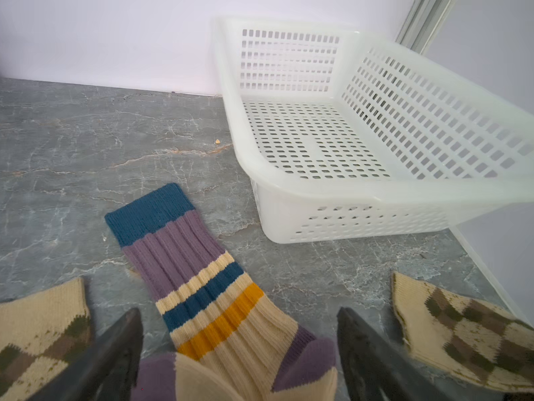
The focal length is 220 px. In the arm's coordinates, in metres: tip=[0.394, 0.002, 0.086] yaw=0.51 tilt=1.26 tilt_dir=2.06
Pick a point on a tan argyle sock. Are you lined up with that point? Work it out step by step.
Tan argyle sock: at (462, 335)
Where the gripper would land, going straight down: (231, 365)
Gap right in the image ≈ 0.169 m
Gap up in the image ≈ 0.019 m
Image right, in the arm's axes = (cos(yaw), sin(yaw)) = (cos(0.51), sin(0.51)) = (0.873, 0.488)
Image up, in the arm's axes = (-sin(yaw), cos(yaw)) = (-0.488, 0.873)
Move = gap right * image right + gap up * image up = 0.169 * (0.873, 0.488) + 0.019 * (-0.488, 0.873) = (0.138, 0.099) m
Target = tip + move = (0.394, 0.002) + (0.138, 0.099) = (0.532, 0.101) m
Length of the move = sqrt(0.138^2 + 0.099^2) = 0.170 m
Lined up (within 0.02 m)? 0.170 >= 0.02, so no
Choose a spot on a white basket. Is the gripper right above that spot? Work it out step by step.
White basket: at (364, 132)
Where the gripper would land, going straight down: (231, 365)
Gap right in the image ≈ 0.199 m
Gap up in the image ≈ 0.282 m
Image right, in the arm's axes = (cos(yaw), sin(yaw)) = (cos(0.51), sin(0.51)) = (0.873, 0.488)
Image up, in the arm's axes = (-sin(yaw), cos(yaw)) = (-0.488, 0.873)
Move = gap right * image right + gap up * image up = 0.199 * (0.873, 0.488) + 0.282 * (-0.488, 0.873) = (0.036, 0.343) m
Target = tip + move = (0.394, 0.002) + (0.036, 0.343) = (0.430, 0.345) m
Length of the move = sqrt(0.036^2 + 0.343^2) = 0.345 m
Lined up (within 0.02 m)? 0.345 >= 0.02, so no
